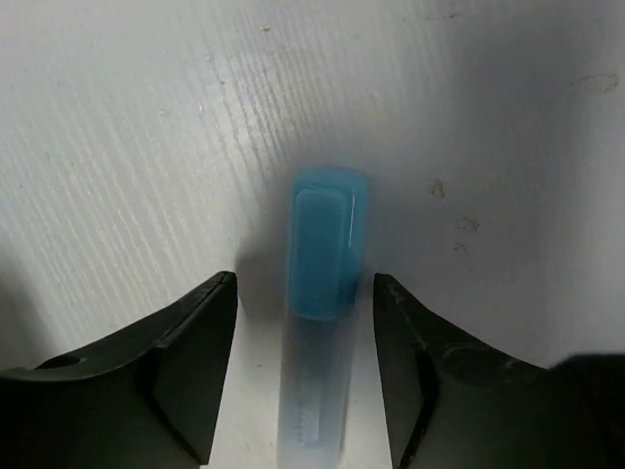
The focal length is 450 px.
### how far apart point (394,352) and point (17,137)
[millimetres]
145

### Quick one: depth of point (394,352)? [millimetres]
97

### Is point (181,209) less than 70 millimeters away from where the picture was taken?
No.

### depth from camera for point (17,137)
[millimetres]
153

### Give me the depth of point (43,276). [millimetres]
168

